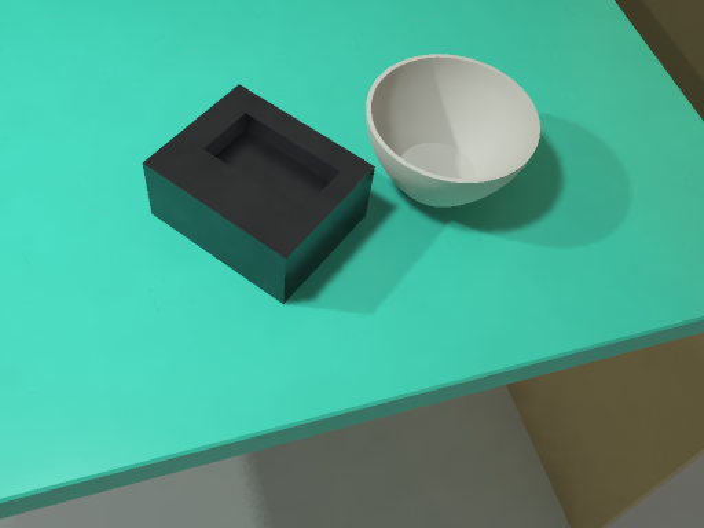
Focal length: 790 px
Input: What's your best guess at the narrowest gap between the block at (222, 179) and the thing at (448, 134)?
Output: About 0.9 centimeters.
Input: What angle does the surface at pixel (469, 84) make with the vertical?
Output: About 18°.
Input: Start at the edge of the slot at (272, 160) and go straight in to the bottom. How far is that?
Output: About 1.7 centimeters.
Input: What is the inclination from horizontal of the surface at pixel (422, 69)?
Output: About 79°.
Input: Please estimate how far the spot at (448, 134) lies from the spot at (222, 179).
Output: About 20.5 centimeters.
